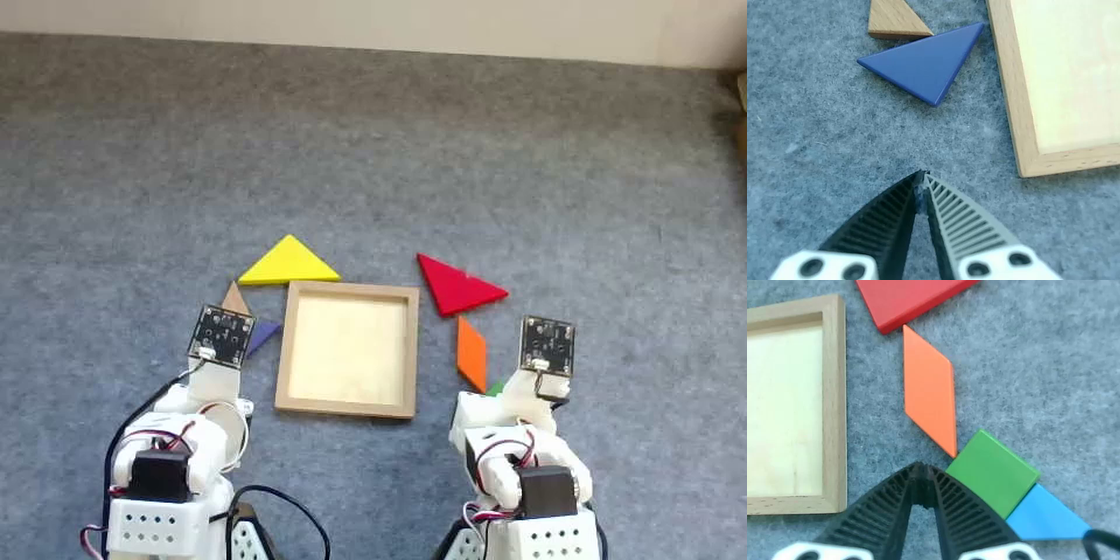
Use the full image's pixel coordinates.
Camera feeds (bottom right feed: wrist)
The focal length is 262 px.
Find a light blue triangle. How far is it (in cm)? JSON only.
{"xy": [1044, 516], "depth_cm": 11.7}
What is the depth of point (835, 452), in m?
0.141
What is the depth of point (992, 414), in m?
0.137
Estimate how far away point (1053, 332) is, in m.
0.137
